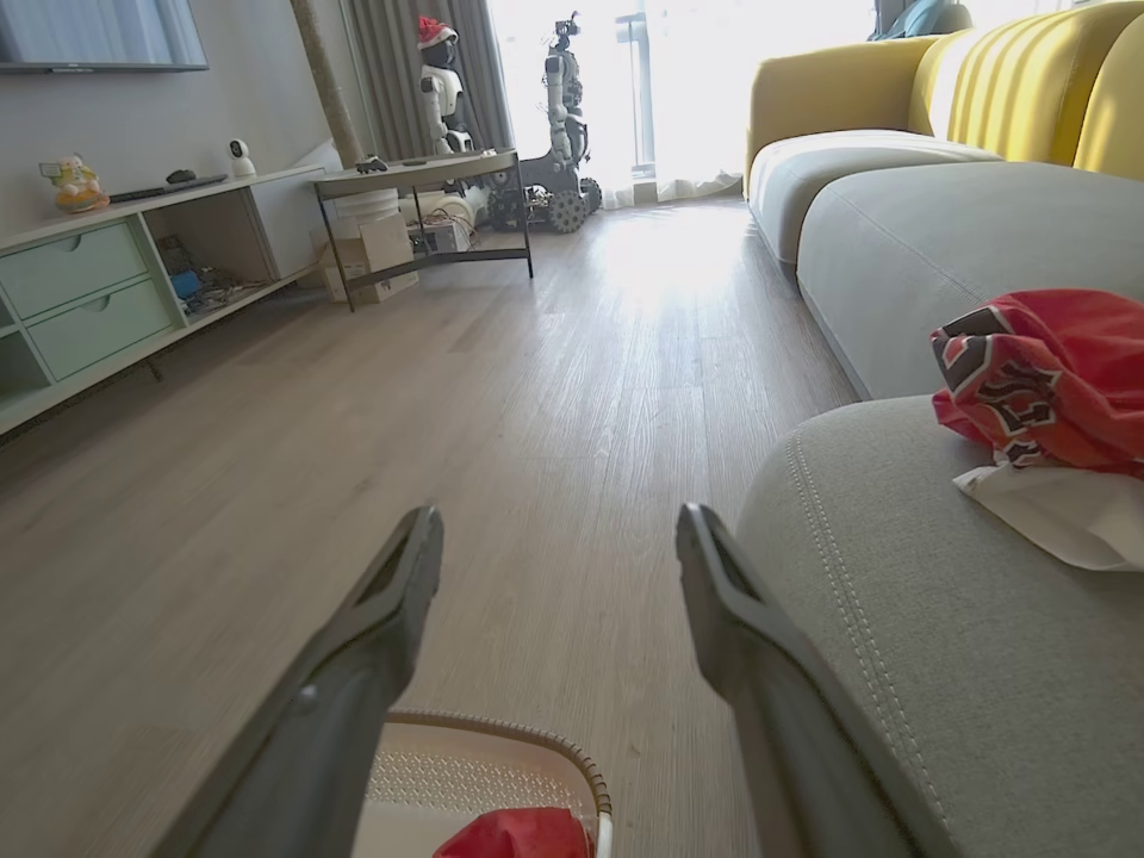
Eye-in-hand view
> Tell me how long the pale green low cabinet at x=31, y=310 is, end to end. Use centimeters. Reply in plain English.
The object referred to as the pale green low cabinet at x=31, y=310 is roughly 35.1cm long.
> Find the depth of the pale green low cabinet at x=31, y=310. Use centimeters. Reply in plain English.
From the lens, the pale green low cabinet at x=31, y=310 is about 136.7cm away.
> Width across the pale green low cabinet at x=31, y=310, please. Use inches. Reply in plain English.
The span of the pale green low cabinet at x=31, y=310 from edge to edge is 5.9in.
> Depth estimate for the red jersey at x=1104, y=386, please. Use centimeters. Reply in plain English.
The distance from the camera to the red jersey at x=1104, y=386 is 27.6cm.
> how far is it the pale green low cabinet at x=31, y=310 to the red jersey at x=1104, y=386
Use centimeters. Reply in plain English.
From the pale green low cabinet at x=31, y=310 to the red jersey at x=1104, y=386 it is 186.0cm.
